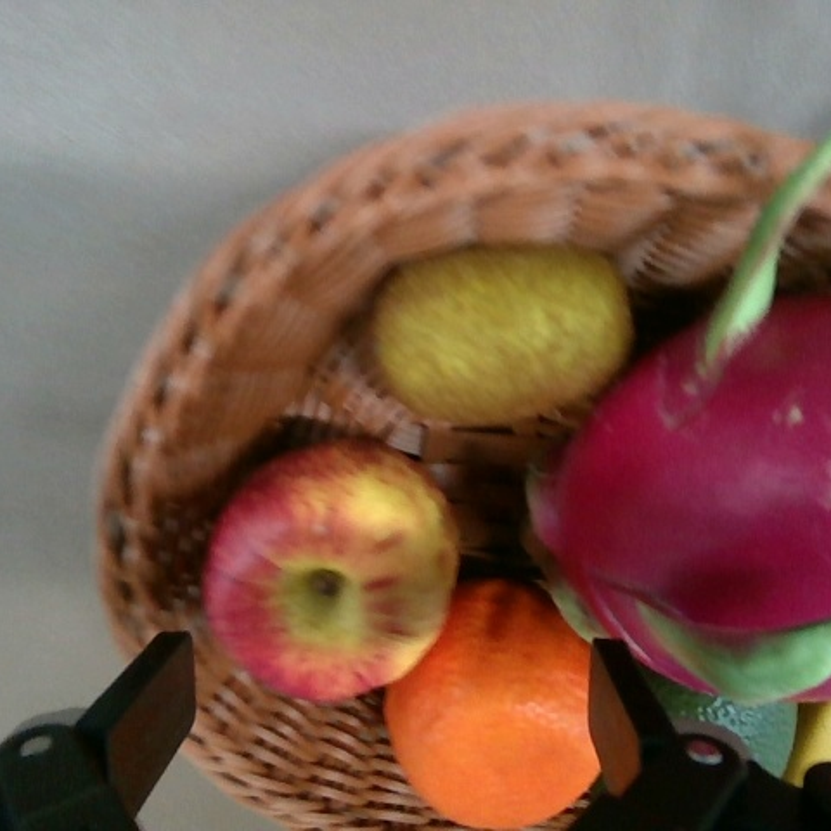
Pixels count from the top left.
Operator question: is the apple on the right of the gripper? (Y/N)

N.

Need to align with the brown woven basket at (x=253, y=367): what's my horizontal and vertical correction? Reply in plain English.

3.8 centimetres to the left and 7.5 centimetres up, then it's aligned.

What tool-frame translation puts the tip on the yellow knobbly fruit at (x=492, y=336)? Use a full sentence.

Head 2.4 centimetres to the right, 8.3 centimetres up and 0.0 centimetres back.

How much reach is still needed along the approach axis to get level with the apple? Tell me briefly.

0.8 centimetres forward.

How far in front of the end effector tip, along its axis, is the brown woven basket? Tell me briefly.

It's 2.1 centimetres.

